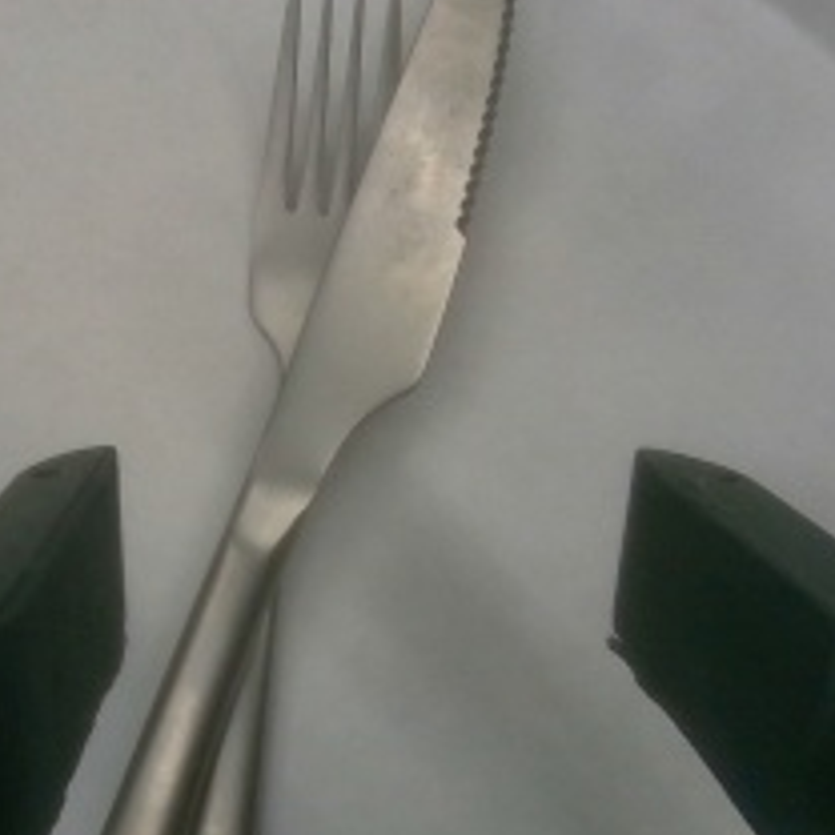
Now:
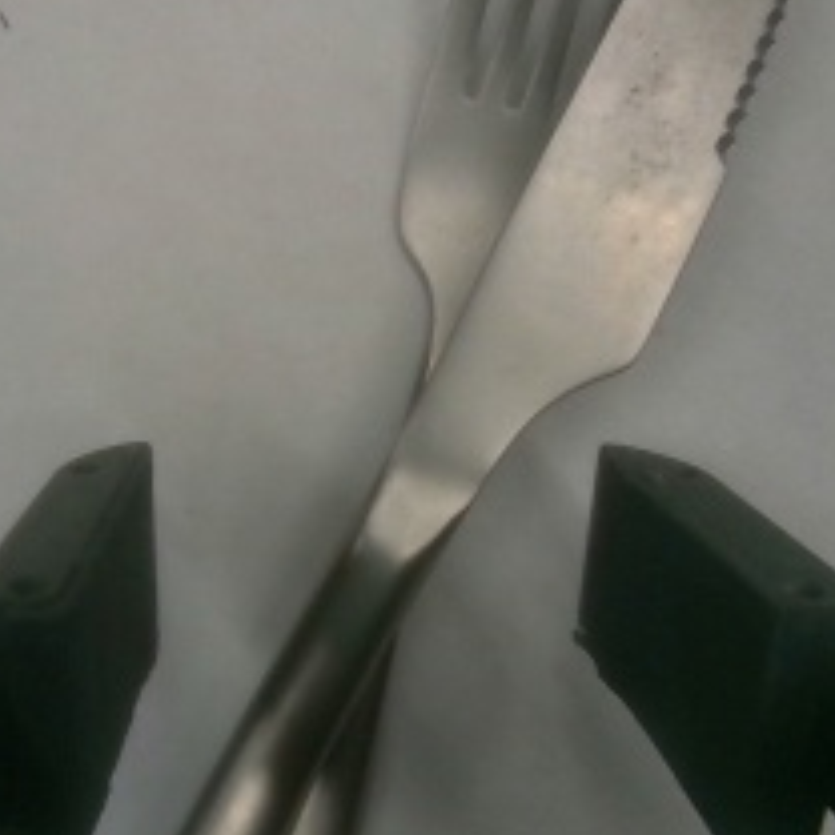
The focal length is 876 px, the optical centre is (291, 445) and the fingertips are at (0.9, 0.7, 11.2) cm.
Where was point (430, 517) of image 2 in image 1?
[283, 516]
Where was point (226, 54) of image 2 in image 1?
[114, 201]
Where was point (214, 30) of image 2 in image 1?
[104, 185]
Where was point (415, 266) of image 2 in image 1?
[266, 337]
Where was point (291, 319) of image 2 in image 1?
[175, 386]
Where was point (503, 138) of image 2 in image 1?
[320, 238]
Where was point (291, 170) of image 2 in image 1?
[167, 278]
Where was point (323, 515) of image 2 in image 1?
[208, 529]
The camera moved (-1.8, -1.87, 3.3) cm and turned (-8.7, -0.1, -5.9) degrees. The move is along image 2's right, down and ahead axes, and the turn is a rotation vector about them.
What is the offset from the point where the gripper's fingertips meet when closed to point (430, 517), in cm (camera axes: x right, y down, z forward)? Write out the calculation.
Same point in image 1: (283, 516)
Lens distortion: small
With the camera's turn undone = (283, 516) rotated by (8.7, 0.1, 5.9) degrees = (284, 382)
Shift in x = 284 − 430 = -146 px
Pixels from centre = 284 − 291 = -7 px
Depth = (focal length × move right − pixels from centre × move ahead) ÷ shift = (876 × (-1.8) − (-7) × 3.3) ÷ (-146) = (-1576.8 − (-23.1)) ÷ (-146) = -1553.7 ÷ (-146) = 10.6 cm
Right of the camera = (x − centre x) × depth ÷ focal length = (430 − 291) × 10.6 ÷ 876 = 1.7 cm
Down from the camera = (y − centre y) × depth ÷ focal length = (517 − 445) × 10.6 ÷ 876 = 0.9 cm
From the fingertips = (right, down, depth) − fingertips = (1.7, 0.9, 10.6) − (0.9, 0.7, 11.2) = (0.8, 0.2, -0.6) cm
Would closing now pinch that exact spot? yes
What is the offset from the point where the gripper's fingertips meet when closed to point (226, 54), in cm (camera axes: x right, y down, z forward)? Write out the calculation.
Same point in image 1: (114, 201)
Lens distortion: small
With the camera's turn undone = (114, 201) rotated by (8.7, 0.1, 5.9) degrees = (140, 32)
Shift in x = 140 − 226 = -86 px
Pixels from centre = 140 − 291 = -151 px
Depth = (focal length × move right − pixels from centre × move ahead) ÷ shift = (876 × (-1.8) − (-151) × 3.3) ÷ (-86) = (-1576.8 − (-498.3)) ÷ (-86) = -1078.5 ÷ (-86) = 12.5 cm
Right of the camera = (x − centre x) × depth ÷ focal length = (226 − 291) × 12.5 ÷ 876 = -0.9 cm
Down from the camera = (y − centre y) × depth ÷ focal length = (54 − 445) × 12.5 ÷ 876 = -5.6 cm
From the fingertips = (right, down, depth) − fingertips = (-0.9, -5.6, 12.5) − (0.9, 0.7, 11.2) = (-1.8, -6.3, 1.3) cm
Would closing now pinch that exact spot? no
